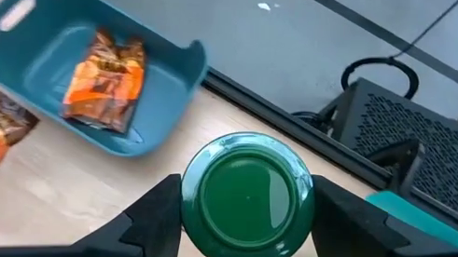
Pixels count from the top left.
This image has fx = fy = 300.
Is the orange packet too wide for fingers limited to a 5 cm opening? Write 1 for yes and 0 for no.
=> 1
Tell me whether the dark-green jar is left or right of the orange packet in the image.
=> right
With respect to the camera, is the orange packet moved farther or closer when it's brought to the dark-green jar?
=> closer
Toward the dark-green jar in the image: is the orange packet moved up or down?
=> down
